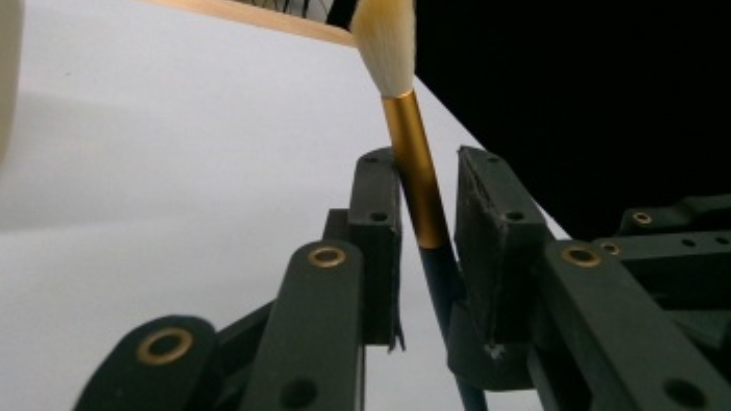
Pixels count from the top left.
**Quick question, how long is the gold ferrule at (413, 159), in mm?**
approximately 32mm

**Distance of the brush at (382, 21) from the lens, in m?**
approximately 0.075m

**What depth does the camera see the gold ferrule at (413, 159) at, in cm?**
approximately 8.0cm

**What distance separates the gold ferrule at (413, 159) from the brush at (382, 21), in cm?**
approximately 2.4cm

